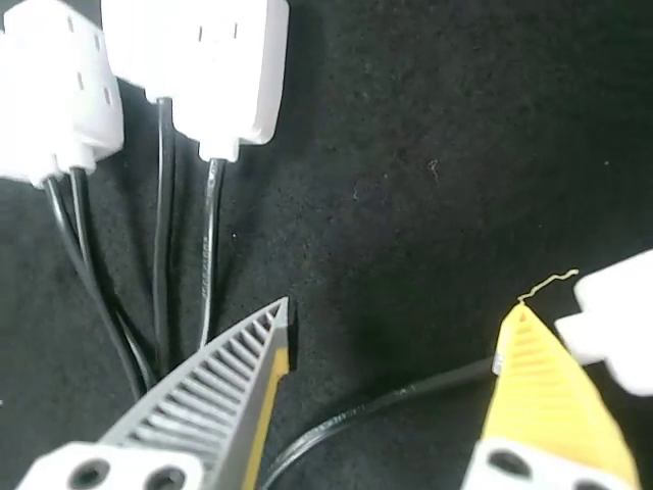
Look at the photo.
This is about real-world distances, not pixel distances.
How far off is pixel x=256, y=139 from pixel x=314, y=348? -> 6.8 cm.
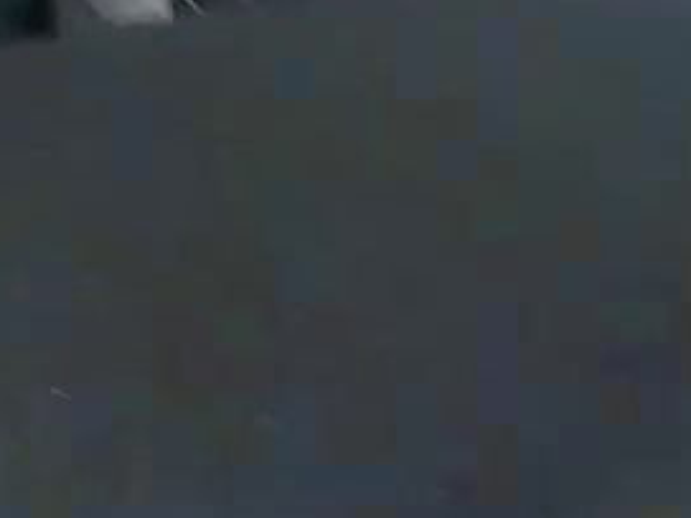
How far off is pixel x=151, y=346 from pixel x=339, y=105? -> 12.8 cm.
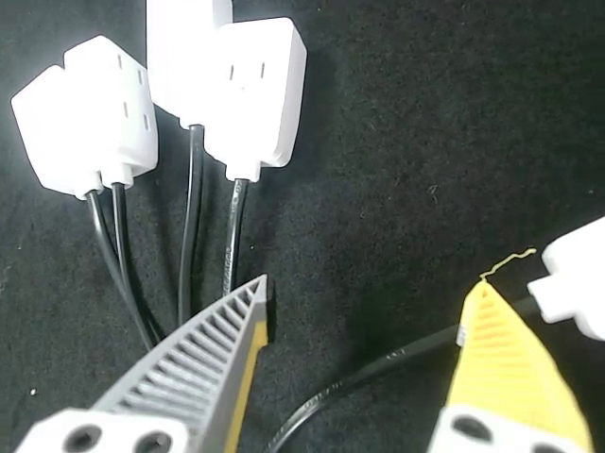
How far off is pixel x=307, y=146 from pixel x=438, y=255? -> 6.1 cm.
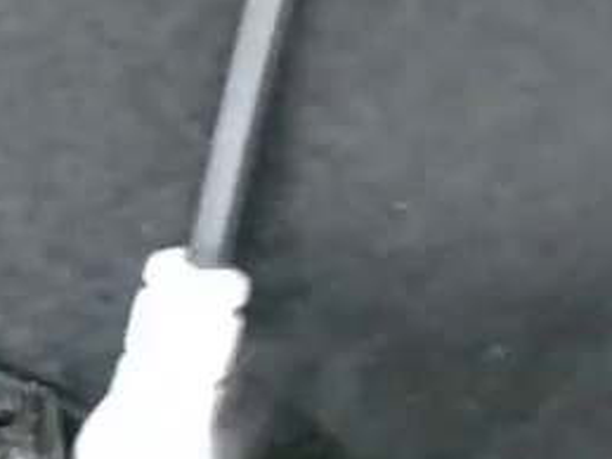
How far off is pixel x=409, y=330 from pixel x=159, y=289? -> 2.6 cm.
